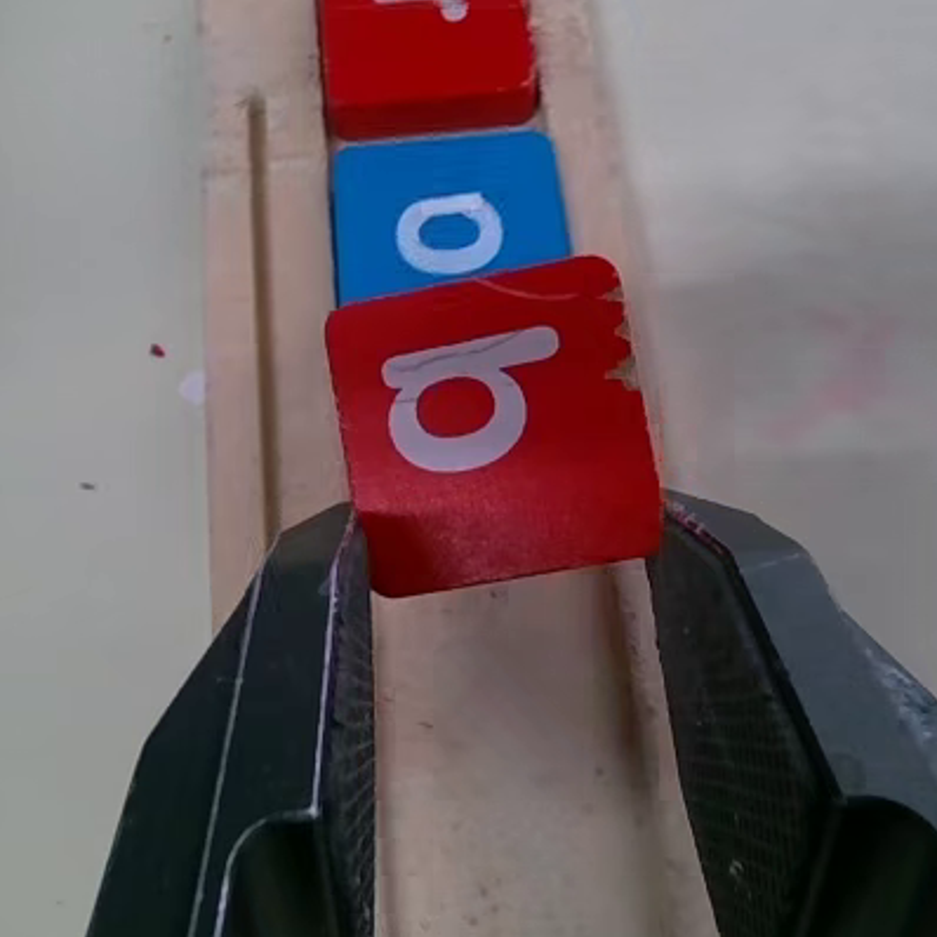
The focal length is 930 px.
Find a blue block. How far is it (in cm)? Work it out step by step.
Location: (429, 213)
Edge pixels: (335, 226), (558, 189)
Size in pixels = √((558 - 335)² + (226 - 189)²) = 226 px
True size ≈ 3.0 cm
Distance = focal length × true size / size in pixels = 930 × 3.0 / 226 = 12.3 cm
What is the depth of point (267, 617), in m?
0.072
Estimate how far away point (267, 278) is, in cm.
12.6
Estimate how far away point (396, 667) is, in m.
0.109
